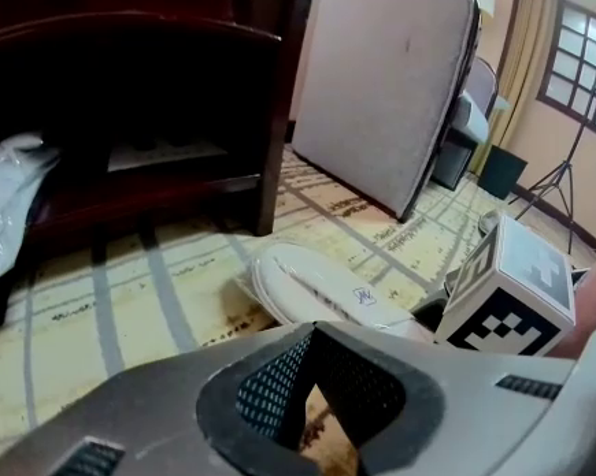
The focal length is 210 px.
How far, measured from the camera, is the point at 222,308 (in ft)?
0.830

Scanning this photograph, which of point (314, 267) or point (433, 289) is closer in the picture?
point (314, 267)

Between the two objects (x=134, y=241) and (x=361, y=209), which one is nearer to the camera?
(x=134, y=241)

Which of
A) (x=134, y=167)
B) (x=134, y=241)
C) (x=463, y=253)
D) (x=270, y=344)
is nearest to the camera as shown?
(x=270, y=344)

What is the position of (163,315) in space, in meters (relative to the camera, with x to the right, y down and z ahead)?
(-0.163, 0.096, 0.227)

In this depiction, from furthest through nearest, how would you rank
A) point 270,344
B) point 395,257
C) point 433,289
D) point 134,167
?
point 395,257 → point 433,289 → point 134,167 → point 270,344

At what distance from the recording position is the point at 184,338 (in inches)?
8.38

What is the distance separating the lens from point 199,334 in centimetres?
22.1

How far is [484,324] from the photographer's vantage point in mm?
92

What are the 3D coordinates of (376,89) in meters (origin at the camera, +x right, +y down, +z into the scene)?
(0.195, -0.375, 0.426)

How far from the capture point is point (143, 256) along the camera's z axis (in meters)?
0.281

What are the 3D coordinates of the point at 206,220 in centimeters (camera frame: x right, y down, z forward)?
(-17.1, -3.0, 37.3)

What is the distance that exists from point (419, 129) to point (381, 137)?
4.08 inches

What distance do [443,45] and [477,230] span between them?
58.3 cm

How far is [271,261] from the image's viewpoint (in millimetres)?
244

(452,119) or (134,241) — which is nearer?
(134,241)

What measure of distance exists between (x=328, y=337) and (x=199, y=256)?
27.0cm

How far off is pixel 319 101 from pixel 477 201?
0.934 meters

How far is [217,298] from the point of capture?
0.261 m

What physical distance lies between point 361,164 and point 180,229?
47.5cm

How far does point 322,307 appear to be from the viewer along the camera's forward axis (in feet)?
0.708

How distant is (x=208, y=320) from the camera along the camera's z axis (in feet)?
0.775

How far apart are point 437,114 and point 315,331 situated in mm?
483
